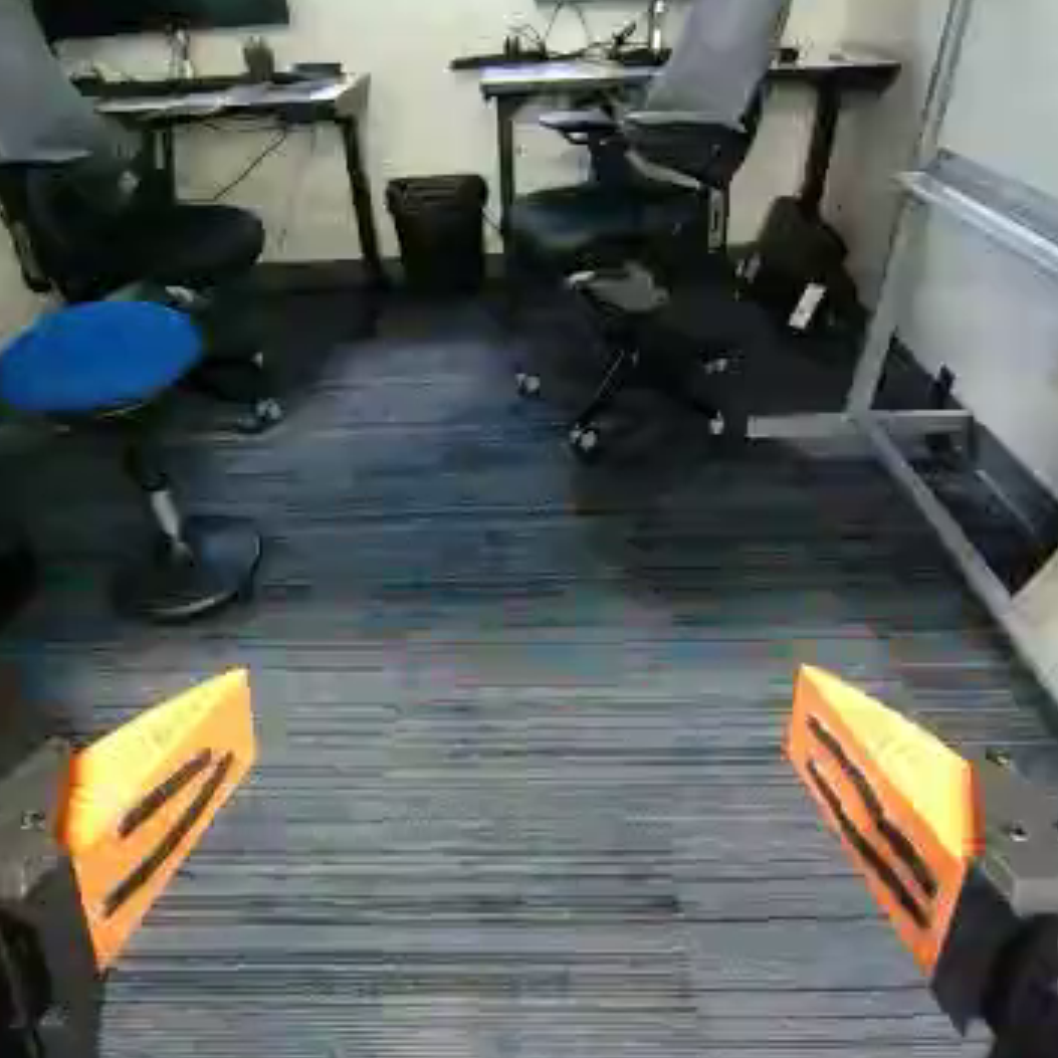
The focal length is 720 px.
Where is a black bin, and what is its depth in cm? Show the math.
Pixel: (435, 209)
Opposite edges: (399, 235), (480, 235)
Size in pixels = 480 − 399 = 81 px
Physical size ≈ 30.3 cm
Depth = focal length × physical size ÷ size in pixels = 720 × 30.3 ÷ 81 = 269.3 cm
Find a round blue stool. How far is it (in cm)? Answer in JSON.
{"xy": [94, 360], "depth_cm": 116.0}
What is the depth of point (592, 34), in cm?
244.0
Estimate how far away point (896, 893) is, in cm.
13.4
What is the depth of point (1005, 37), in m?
1.142
